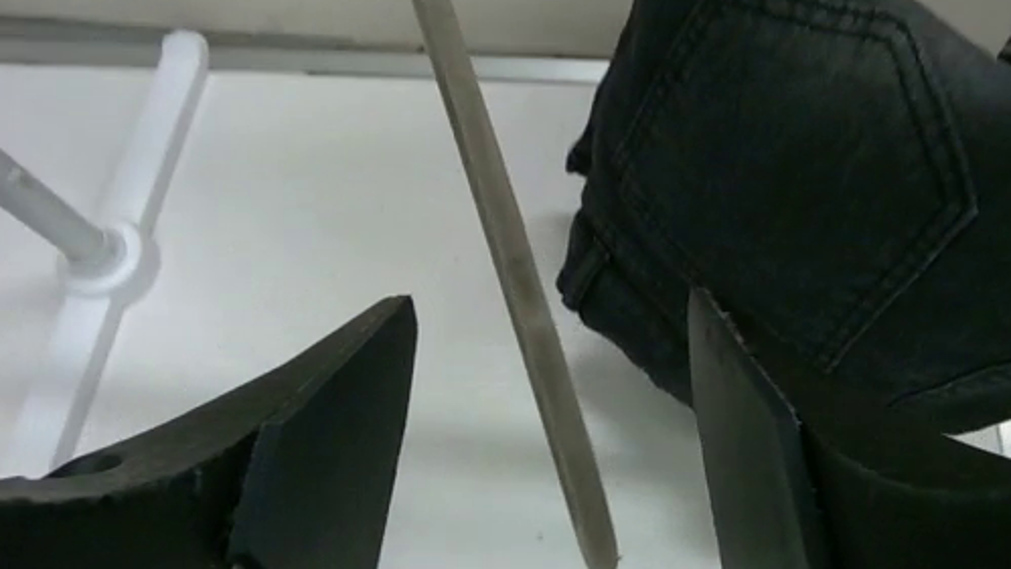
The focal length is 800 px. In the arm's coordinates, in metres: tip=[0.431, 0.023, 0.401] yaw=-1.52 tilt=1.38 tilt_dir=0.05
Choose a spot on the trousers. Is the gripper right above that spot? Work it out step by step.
Trousers: at (799, 150)
Going straight down, the gripper lands at: (581, 540)
Error right in the picture ≈ 0.074 m
Error up in the picture ≈ 0.081 m
Picture right, in the arm's axes = (cos(yaw), sin(yaw)) = (cos(-1.52), sin(-1.52)) = (0.051, -0.999)
Picture up, in the arm's axes = (-sin(yaw), cos(yaw)) = (0.999, 0.051)
Move = error right × picture right + error up × picture up = 0.074 × (0.051, -0.999) + 0.081 × (0.999, 0.051) = (0.085, -0.070) m
Goal = tip + move = (0.431, 0.023) + (0.085, -0.070) = (0.516, -0.047) m
Length of the move = √(0.085² + (-0.070)²) = 0.110 m
Lined up (within 0.02 m)? 0.110 ≥ 0.02, so no
